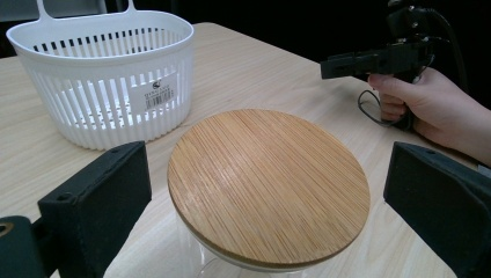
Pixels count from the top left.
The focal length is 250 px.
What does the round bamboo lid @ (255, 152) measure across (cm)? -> Approximately 6.5 centimetres.
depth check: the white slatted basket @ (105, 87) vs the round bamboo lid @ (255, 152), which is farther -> The white slatted basket is the more distant one.
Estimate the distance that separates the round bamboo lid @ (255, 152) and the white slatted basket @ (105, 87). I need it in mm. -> That's roughly 170 millimetres.
